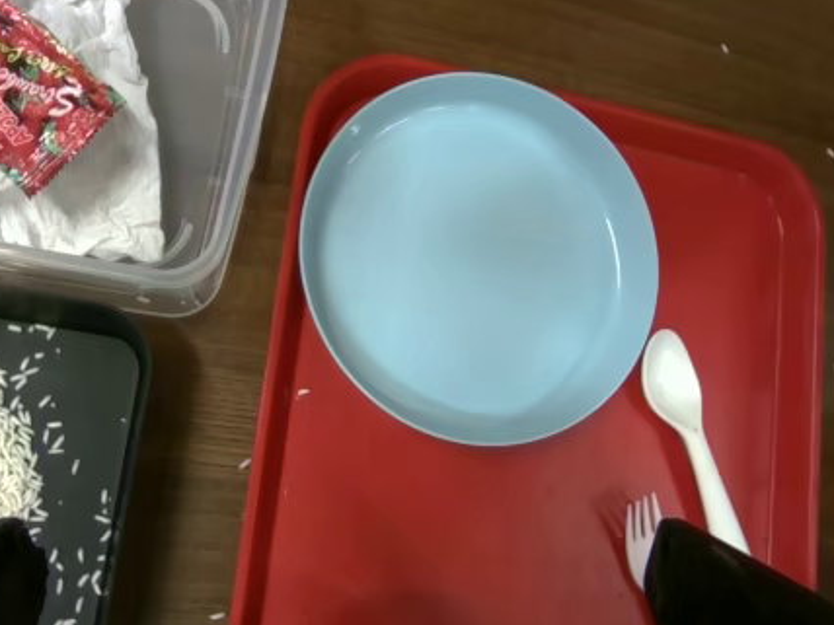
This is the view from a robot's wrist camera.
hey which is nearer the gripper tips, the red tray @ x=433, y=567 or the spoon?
the red tray

